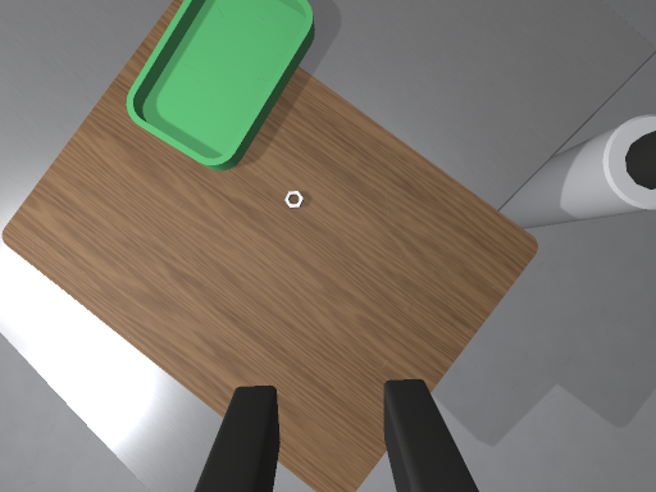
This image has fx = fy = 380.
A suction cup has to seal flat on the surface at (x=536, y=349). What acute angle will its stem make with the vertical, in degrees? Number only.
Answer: 0
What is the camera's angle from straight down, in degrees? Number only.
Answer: 3
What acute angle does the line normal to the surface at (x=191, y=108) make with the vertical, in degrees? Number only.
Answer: 0
